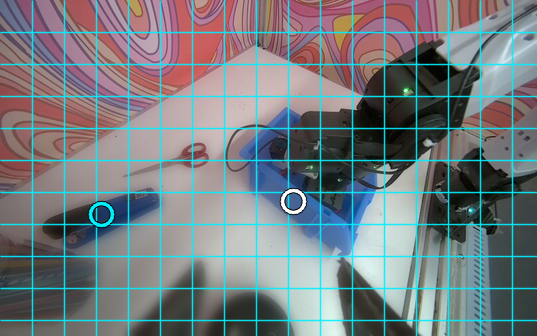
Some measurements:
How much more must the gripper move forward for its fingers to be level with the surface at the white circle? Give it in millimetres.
201 mm
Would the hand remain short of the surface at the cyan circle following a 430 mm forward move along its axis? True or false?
false
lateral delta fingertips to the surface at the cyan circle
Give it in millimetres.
left: 281 mm
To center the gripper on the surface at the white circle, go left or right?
right
